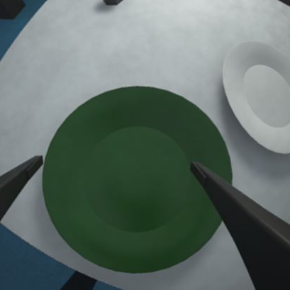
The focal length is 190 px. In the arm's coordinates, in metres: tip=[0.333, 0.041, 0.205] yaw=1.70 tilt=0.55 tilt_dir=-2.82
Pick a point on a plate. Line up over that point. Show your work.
Plate: pixel (134, 179)
Where the gripper would land: (128, 174)
Error right in the image: about 0.007 m
Error up in the image: about -0.007 m
Image right, in the arm's axes = (cos(yaw), sin(yaw)) = (cos(1.70), sin(1.70)) = (-0.129, 0.992)
Image up, in the arm's axes = (-sin(yaw), cos(yaw)) = (-0.992, -0.129)
Move = error right * image right + error up * image up = 0.007 * (-0.129, 0.992) + (-0.007) * (-0.992, -0.129) = (0.006, 0.008) m
Target = tip + move = (0.333, 0.041) + (0.006, 0.008) = (0.339, 0.049) m
Length of the move = sqrt(0.006^2 + 0.008^2) = 0.010 m
Lined up before moving (within 0.02 m)? 0.010 < 0.02, so yes
